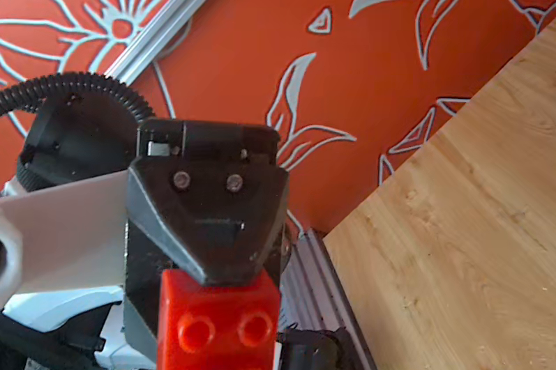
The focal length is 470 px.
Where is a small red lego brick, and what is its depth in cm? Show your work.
Pixel: (219, 322)
Edges: (157, 341), (274, 345)
Size in pixels = sqrt((274 - 157)**2 + (345 - 341)**2) = 117 px
Real size ~ 3.1 cm
Depth = focal length * real size / size in pixels = 470 * 3.1 / 117 = 12.5 cm
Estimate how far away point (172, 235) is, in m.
0.145
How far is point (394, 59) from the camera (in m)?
0.778
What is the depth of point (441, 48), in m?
0.794
